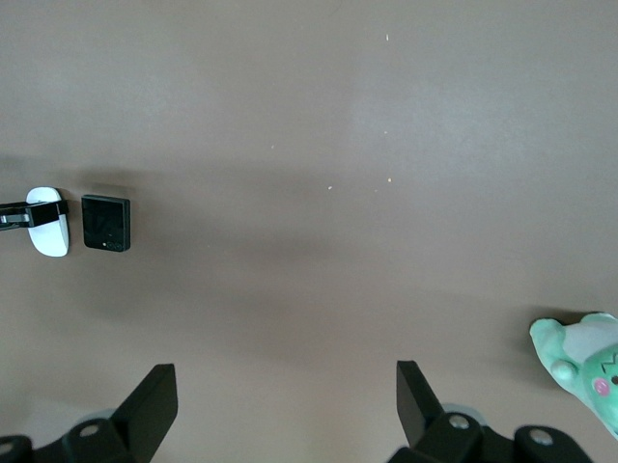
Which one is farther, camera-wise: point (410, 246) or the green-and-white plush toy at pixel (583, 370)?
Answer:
point (410, 246)
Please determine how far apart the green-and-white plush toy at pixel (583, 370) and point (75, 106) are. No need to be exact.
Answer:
approx. 75 cm
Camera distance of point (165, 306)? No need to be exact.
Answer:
approx. 61 cm
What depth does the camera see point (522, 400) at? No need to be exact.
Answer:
approx. 54 cm
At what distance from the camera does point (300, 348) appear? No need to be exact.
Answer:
approx. 58 cm
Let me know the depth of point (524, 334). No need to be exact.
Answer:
approx. 52 cm
